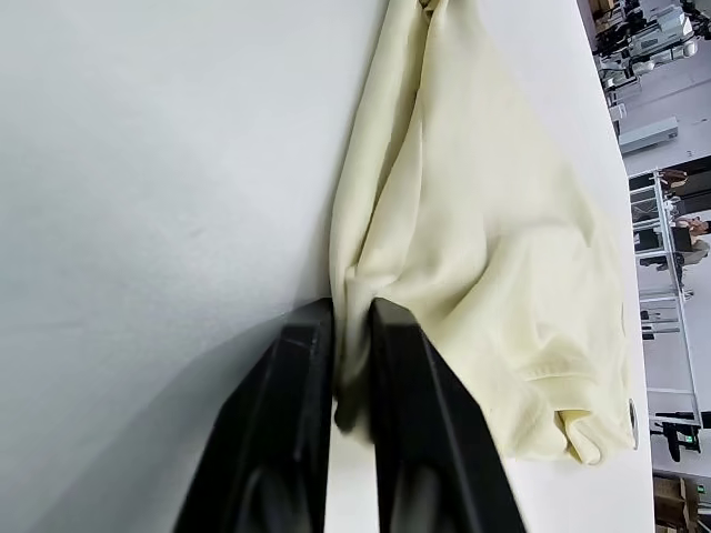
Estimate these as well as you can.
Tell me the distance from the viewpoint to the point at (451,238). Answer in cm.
11.9cm

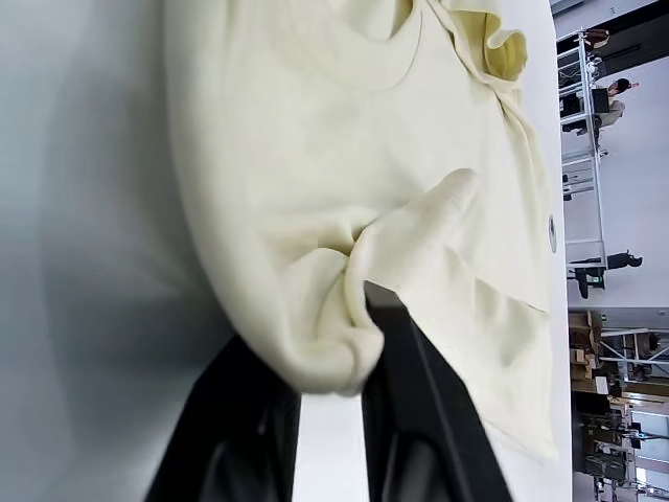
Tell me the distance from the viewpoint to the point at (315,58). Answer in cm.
11.7cm

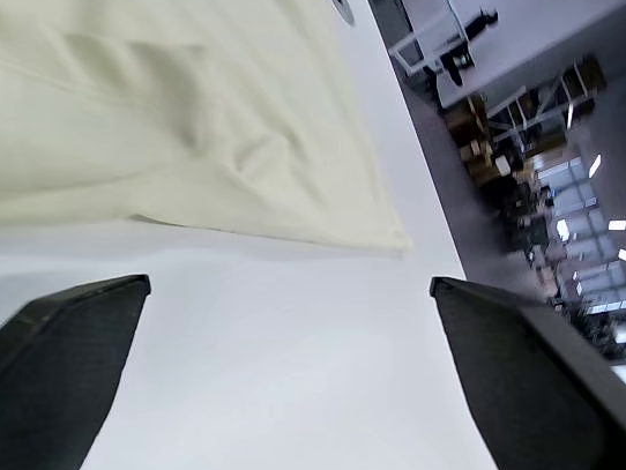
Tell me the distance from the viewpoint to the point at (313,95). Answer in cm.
28.8cm

